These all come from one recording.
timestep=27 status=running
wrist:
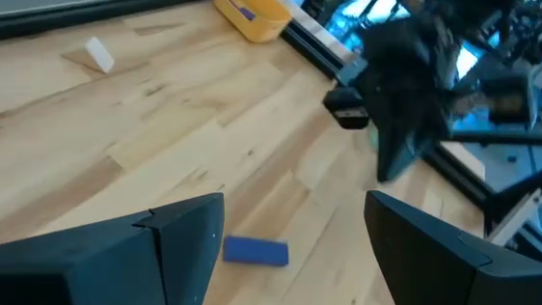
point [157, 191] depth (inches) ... 13.7
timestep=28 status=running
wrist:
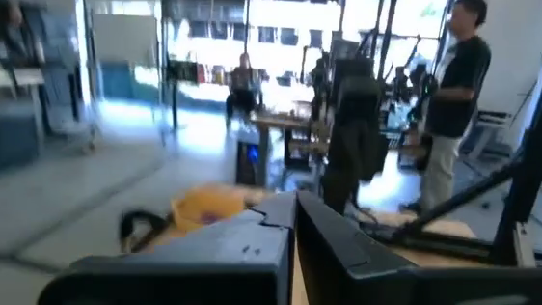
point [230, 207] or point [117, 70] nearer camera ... point [230, 207]
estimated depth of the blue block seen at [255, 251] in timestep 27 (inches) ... 13.7
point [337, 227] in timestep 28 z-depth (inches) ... 3.0
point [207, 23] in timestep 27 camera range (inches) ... 23.1
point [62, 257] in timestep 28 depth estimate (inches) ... 71.6
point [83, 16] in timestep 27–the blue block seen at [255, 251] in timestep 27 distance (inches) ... 15.8
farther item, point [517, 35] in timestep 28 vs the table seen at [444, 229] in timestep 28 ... point [517, 35] in timestep 28
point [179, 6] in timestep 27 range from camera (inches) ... 22.8
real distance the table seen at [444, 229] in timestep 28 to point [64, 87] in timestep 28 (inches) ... 171.1
